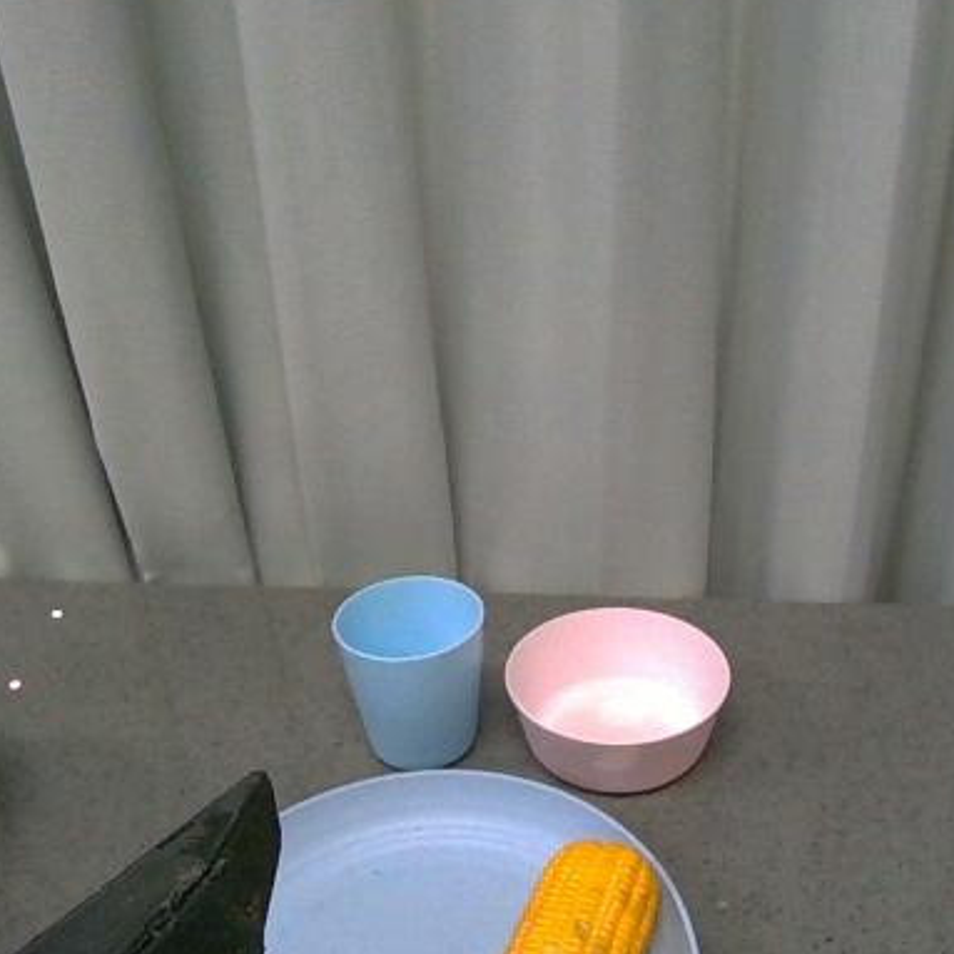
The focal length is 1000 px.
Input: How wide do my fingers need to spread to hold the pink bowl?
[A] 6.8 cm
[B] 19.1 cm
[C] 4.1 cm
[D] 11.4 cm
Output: D
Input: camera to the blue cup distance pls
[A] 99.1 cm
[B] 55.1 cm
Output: B
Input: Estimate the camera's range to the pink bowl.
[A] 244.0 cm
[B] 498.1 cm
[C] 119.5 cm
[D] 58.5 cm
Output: D
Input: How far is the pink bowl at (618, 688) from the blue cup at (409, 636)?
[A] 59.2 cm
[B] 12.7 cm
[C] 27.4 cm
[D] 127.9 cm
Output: B
